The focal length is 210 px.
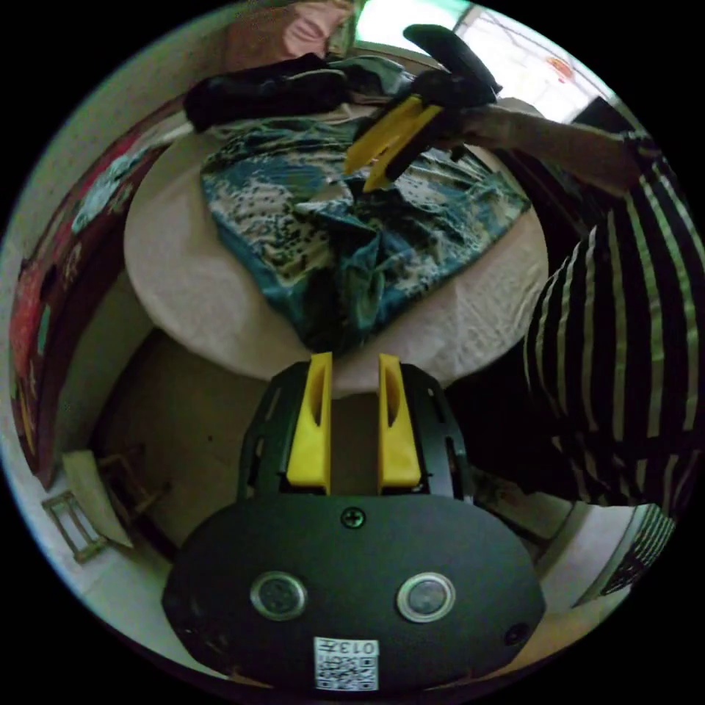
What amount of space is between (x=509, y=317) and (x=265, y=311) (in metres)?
0.373

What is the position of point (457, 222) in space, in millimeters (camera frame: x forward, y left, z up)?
(294, -178, 243)

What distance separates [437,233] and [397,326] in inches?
6.96

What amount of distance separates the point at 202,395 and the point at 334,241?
1.044 metres

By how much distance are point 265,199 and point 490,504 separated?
0.946m

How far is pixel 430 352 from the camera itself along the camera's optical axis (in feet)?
0.834

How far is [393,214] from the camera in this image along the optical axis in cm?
26.1

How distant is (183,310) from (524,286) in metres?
0.568

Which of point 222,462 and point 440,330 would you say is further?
point 222,462

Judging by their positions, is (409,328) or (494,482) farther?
(494,482)

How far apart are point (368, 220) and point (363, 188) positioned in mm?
60

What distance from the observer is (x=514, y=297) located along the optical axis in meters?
0.304

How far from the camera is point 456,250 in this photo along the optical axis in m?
0.280

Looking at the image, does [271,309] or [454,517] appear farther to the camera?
[271,309]

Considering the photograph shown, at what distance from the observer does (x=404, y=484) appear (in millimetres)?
62

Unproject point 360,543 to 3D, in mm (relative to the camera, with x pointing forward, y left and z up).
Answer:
(41, -1, -47)

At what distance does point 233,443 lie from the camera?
2.877 feet

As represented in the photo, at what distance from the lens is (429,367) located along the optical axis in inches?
9.90

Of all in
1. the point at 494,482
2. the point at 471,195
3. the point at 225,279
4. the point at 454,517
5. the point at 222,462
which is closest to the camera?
the point at 454,517

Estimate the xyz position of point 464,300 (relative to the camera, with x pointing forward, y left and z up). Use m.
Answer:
(0.276, -0.159, 0.087)

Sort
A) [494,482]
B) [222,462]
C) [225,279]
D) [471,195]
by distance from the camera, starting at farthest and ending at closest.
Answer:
[222,462]
[494,482]
[471,195]
[225,279]

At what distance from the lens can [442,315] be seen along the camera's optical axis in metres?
0.265

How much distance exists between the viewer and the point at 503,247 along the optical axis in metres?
0.315
